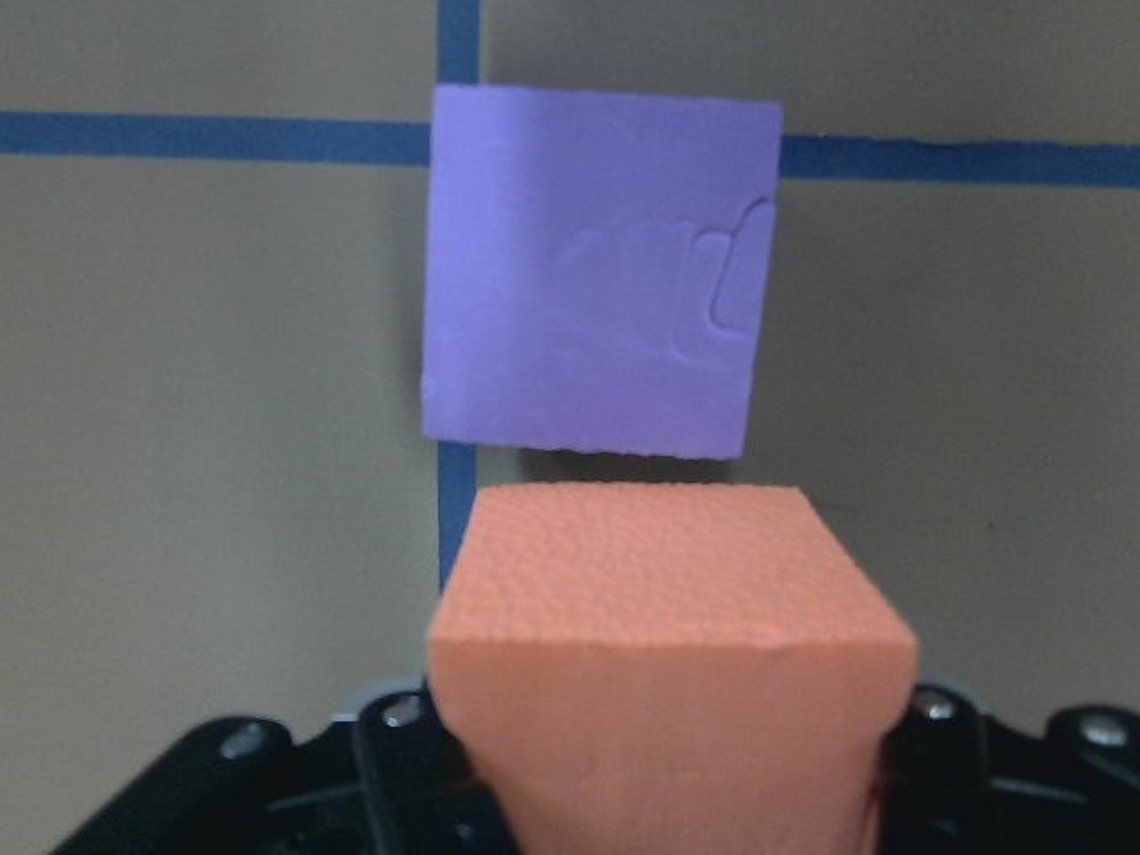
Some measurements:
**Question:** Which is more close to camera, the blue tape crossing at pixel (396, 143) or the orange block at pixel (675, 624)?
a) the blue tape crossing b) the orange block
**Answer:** b

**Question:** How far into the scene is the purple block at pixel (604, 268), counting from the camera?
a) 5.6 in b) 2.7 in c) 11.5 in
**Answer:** a

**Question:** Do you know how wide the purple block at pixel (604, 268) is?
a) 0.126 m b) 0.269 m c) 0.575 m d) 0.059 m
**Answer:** d

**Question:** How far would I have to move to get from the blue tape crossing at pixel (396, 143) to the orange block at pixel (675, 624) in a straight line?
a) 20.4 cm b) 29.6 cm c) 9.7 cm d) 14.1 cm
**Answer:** d

